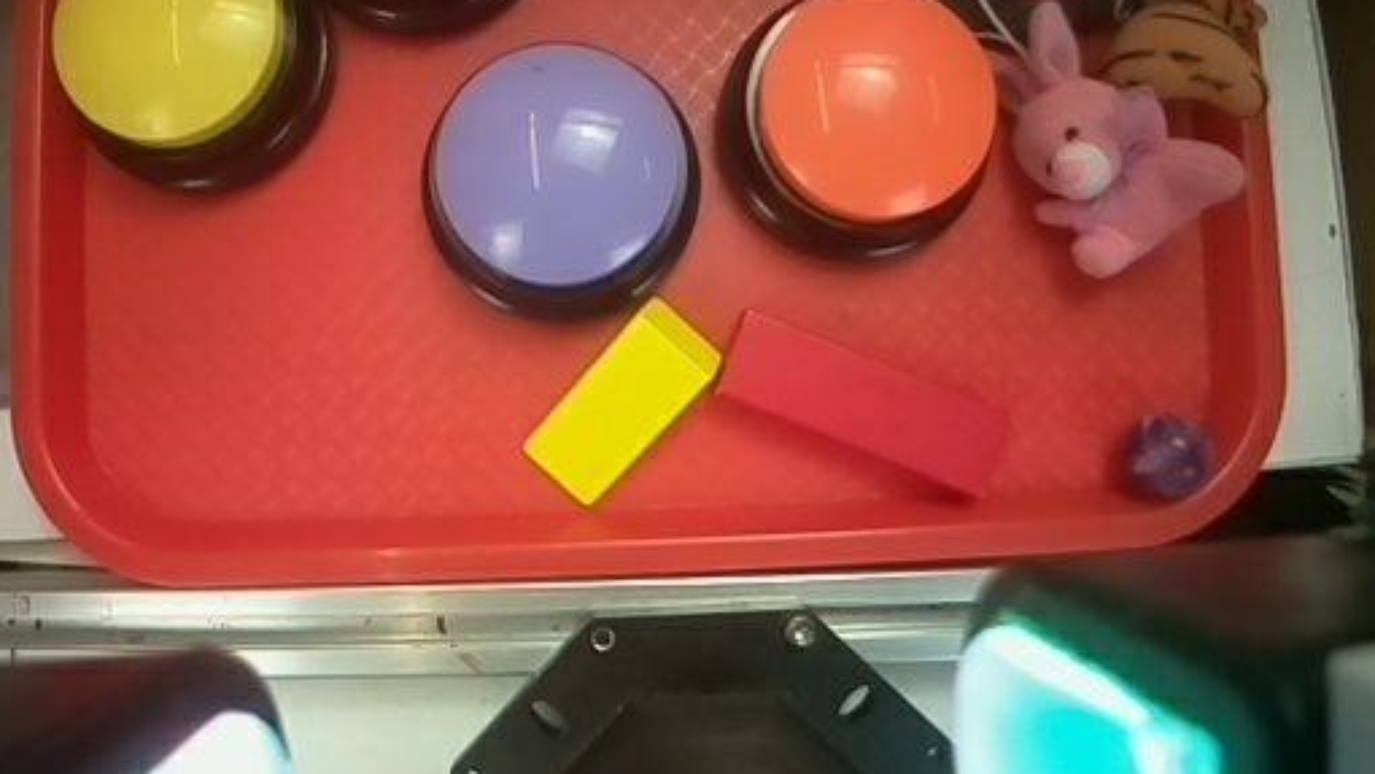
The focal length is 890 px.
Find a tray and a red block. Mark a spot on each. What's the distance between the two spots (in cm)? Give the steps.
Tray: pixel (306, 511), depth ~ 28.3 cm
Red block: pixel (861, 403), depth ~ 27.4 cm
Gap in the image plane ~ 17.8 cm
Depth gap = 28.3 - 27.4 = 0.9 cm
Straight-line distance = sqrt(gap in the image plane**2 + depth gap**2) = sqrt(17.8**2 + 0.9**2) = 17.8 cm
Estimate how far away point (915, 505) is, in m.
0.285
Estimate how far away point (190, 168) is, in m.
0.272
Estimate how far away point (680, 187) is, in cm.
26.4
